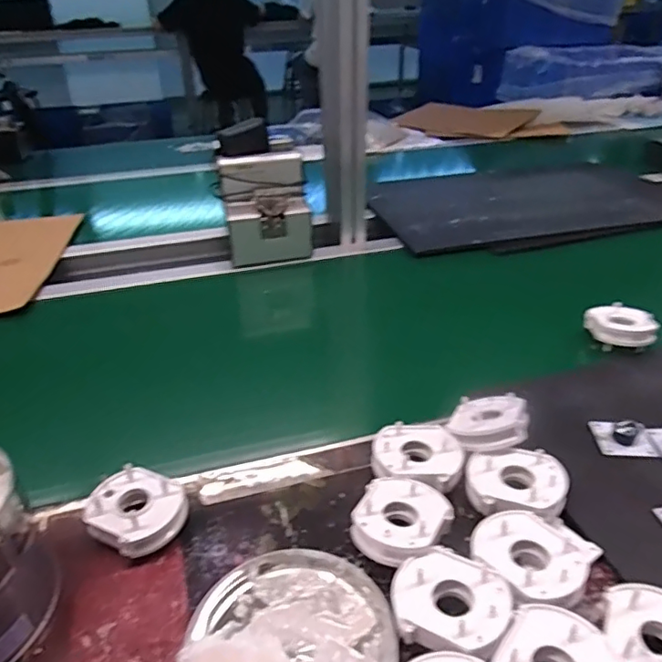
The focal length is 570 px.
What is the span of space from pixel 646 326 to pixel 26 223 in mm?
1021

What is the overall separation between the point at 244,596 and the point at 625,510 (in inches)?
11.49

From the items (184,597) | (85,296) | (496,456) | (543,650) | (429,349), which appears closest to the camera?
(543,650)

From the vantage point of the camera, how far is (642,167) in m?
1.235

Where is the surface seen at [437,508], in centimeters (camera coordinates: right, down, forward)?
(7.8, 12.9, 41.6)

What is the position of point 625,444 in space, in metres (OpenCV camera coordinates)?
(0.258, 0.099, 0.499)

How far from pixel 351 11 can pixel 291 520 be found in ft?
2.132

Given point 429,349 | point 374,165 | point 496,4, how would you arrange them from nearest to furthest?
point 429,349 < point 374,165 < point 496,4

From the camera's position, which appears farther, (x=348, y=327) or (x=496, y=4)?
(x=496, y=4)

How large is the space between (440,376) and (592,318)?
46.1cm

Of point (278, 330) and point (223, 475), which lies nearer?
point (223, 475)

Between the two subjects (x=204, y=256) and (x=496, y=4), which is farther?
(x=496, y=4)

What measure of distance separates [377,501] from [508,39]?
241.0 cm

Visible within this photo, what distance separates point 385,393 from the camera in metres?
1.093

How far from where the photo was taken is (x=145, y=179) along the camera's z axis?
5.163 feet

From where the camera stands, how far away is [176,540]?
431mm

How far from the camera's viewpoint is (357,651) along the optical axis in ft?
1.180

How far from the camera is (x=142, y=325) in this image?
84.7cm

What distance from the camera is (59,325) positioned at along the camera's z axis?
78.6 centimetres

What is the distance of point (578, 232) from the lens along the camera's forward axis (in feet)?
2.945

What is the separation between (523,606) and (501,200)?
2.788 feet

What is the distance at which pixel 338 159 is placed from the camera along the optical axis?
86.2 centimetres

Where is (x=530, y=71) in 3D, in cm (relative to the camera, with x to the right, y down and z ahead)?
(69.6, -90.6, 198.7)
